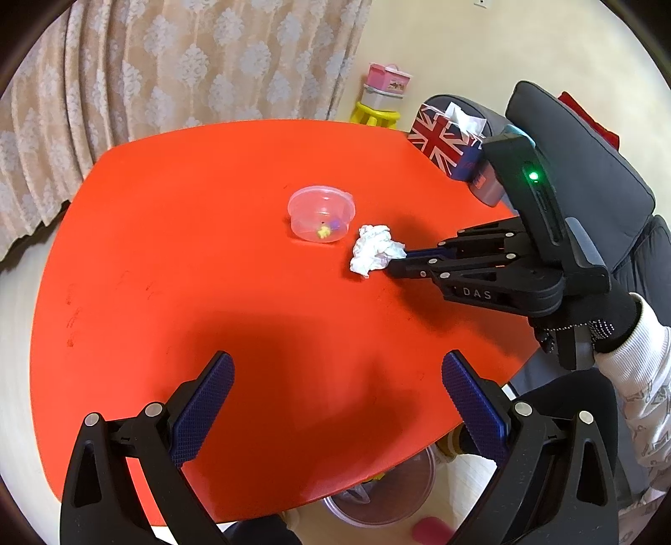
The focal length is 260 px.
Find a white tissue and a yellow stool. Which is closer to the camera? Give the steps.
White tissue: pixel (373, 250), depth: about 22.2 cm
Yellow stool: pixel (364, 116), depth: about 133.4 cm
Depths: 22.2 < 133.4
Closer: white tissue
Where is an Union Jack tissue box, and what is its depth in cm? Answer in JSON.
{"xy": [455, 150], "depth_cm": 38.9}
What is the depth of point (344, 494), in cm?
39.9
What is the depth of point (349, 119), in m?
1.40
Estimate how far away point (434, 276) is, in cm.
18.0
